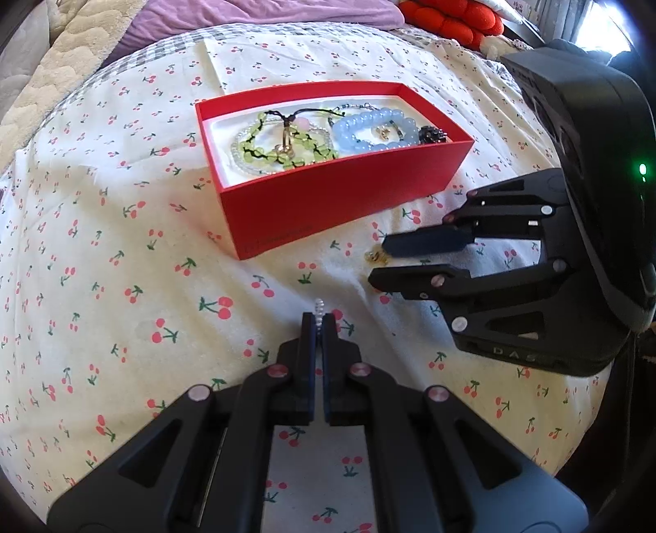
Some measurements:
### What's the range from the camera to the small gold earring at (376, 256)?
about 15.3 centimeters

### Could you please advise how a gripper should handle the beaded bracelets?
Grip gently, without pulling the strands.

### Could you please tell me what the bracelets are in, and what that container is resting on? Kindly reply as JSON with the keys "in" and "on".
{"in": "open box", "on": "printed bedding"}

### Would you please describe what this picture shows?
Two black robotic grippers are working over a cherry-print bedsheet, near an open red box holding beaded bracelets.

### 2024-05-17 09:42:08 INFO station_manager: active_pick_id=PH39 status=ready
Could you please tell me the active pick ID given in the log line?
PH39

